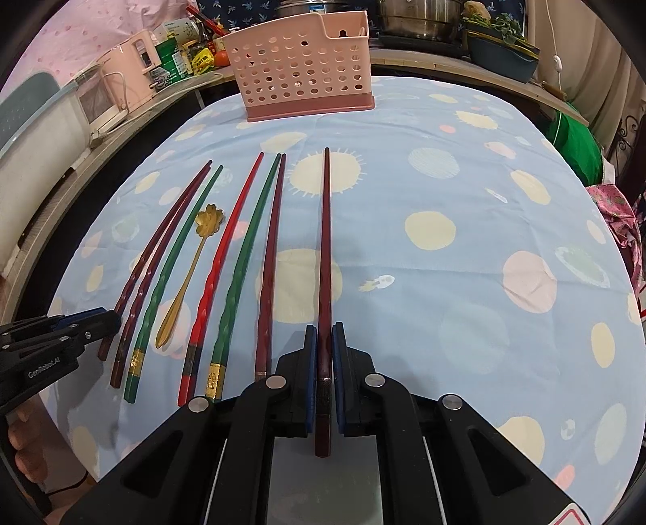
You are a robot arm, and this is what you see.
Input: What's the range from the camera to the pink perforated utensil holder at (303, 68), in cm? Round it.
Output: 23
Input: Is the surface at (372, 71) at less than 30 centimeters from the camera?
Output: No.
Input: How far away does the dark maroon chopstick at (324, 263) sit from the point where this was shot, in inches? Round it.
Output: 6
